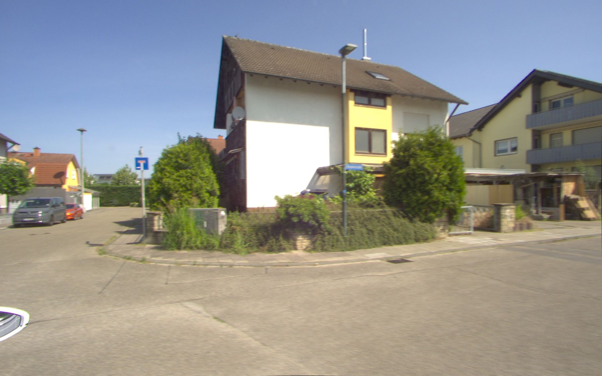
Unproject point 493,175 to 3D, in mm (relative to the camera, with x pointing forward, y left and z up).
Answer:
(20759, -12987, 1176)

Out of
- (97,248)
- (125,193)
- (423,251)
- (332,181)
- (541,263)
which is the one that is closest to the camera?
(541,263)

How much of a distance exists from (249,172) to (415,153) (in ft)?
26.2

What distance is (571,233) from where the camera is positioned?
11079 mm

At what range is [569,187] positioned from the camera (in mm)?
16064

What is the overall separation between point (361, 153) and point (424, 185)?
23.3ft

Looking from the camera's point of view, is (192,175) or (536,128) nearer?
(192,175)

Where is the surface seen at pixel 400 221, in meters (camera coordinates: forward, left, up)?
(9.22, -2.97, -0.79)

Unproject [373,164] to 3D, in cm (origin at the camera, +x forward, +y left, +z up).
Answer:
(1624, -381, 150)

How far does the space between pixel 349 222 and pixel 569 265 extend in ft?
15.8

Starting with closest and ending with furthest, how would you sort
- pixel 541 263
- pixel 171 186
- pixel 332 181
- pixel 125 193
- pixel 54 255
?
pixel 541 263
pixel 54 255
pixel 171 186
pixel 332 181
pixel 125 193

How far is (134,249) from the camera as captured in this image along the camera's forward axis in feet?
30.6

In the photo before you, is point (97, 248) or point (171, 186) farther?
point (171, 186)

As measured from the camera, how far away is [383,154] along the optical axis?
54.5 feet

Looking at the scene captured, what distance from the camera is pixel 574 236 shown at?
10550 millimetres

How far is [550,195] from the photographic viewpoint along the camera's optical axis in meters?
17.6

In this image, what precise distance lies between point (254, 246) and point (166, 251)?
2605 millimetres

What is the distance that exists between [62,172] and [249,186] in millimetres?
44224

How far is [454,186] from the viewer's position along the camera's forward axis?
9.35 m

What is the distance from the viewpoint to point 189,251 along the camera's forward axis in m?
8.41

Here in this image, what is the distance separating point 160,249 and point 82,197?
42737 mm

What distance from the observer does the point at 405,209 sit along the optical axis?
9.61m

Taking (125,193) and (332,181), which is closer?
(332,181)
